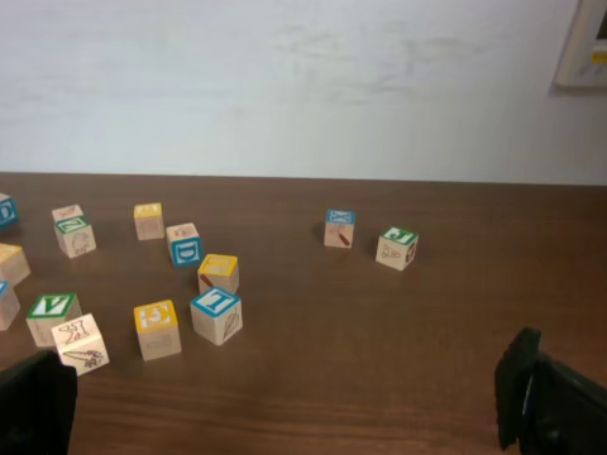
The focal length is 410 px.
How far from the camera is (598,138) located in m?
0.625

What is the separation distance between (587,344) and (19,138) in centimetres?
75.5

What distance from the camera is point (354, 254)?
45.6 cm

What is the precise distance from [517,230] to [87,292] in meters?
0.490

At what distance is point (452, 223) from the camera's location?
53.3cm

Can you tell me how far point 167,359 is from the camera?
309 mm

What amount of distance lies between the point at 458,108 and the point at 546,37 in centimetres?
13.1

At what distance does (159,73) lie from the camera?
1.838ft

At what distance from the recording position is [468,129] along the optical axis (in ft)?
2.012

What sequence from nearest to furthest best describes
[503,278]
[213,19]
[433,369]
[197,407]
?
1. [197,407]
2. [433,369]
3. [503,278]
4. [213,19]

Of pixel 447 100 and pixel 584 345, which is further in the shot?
pixel 447 100

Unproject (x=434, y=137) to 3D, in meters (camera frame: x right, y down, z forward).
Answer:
(0.189, -0.132, 0.618)

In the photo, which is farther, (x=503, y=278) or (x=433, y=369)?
(x=503, y=278)

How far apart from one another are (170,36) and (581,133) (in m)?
0.594

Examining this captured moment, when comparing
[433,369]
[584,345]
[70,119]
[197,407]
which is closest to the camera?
[197,407]

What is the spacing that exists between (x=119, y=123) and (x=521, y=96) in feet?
1.893

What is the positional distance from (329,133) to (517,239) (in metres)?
0.282

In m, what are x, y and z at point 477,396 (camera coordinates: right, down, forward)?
(0.122, 0.119, 0.301)

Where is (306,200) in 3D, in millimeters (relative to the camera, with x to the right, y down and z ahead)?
(3, -38, 572)

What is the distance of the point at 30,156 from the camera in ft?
2.015

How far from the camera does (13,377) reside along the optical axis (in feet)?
0.229

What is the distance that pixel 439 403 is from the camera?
0.293 meters

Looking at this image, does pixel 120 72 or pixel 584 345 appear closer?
pixel 584 345
